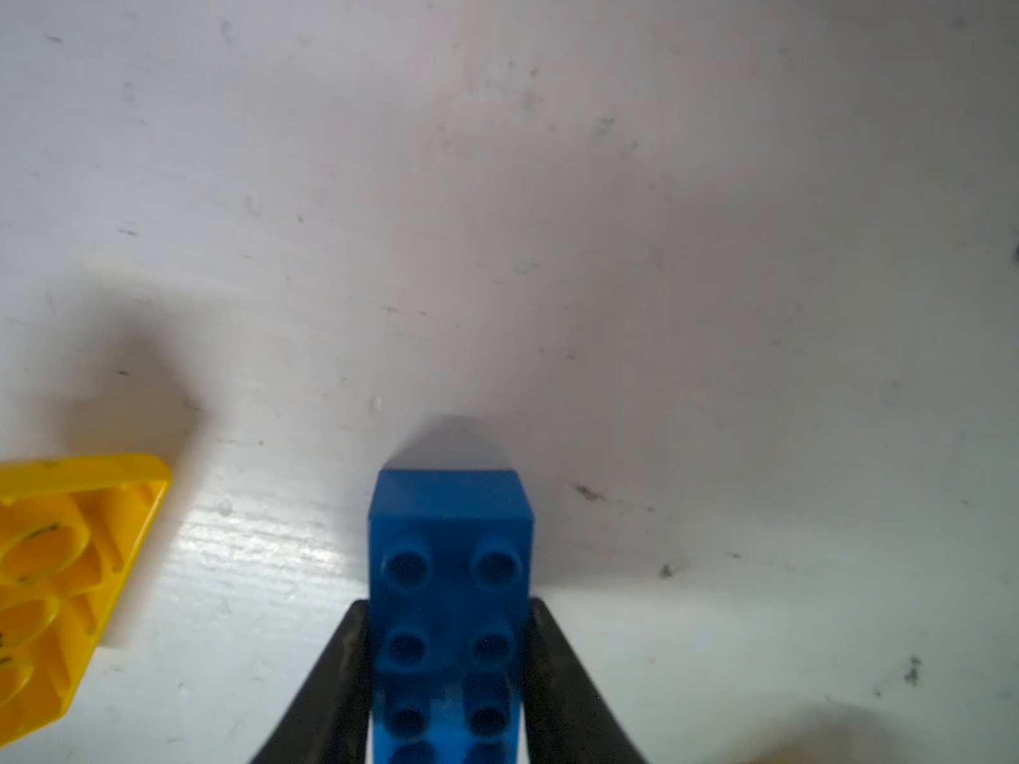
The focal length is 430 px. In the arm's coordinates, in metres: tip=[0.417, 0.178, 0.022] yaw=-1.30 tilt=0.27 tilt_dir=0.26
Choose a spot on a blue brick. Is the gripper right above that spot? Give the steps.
Blue brick: at (452, 523)
Where the gripper would land: (450, 622)
Error right in the picture: about 0.000 m
Error up in the picture: about 0.028 m
Picture right, in the arm's axes = (cos(yaw), sin(yaw)) = (cos(-1.30), sin(-1.30)) = (0.267, -0.964)
Picture up, in the arm's axes = (-sin(yaw), cos(yaw)) = (0.964, 0.267)
Move = error right * picture right + error up * picture up = 0.000 * (0.267, -0.964) + 0.028 * (0.964, 0.267) = (0.027, 0.007) m
New position = tip + move = (0.417, 0.178) + (0.027, 0.007) = (0.444, 0.185) m
Length of the move = sqrt(0.027^2 + 0.007^2) = 0.028 m
Lined up (within 0.02 m)? 0.028 >= 0.02, so no
